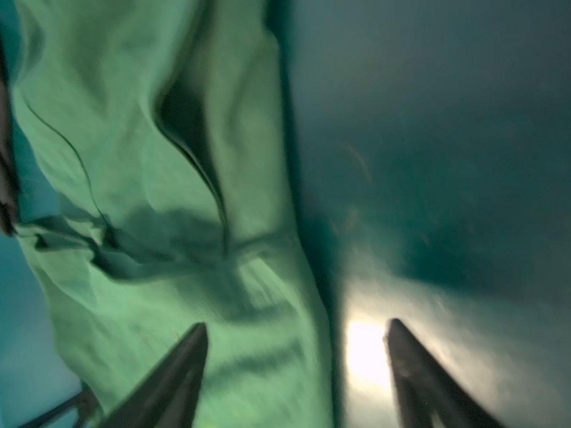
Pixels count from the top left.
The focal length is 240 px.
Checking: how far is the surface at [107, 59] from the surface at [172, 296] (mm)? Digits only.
152
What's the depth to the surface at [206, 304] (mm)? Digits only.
140
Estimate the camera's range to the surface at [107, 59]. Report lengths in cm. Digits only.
15.7
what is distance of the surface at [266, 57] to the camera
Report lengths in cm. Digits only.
11.5
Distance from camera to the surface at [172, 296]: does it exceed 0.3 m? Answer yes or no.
no
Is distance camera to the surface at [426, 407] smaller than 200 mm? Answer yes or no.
yes
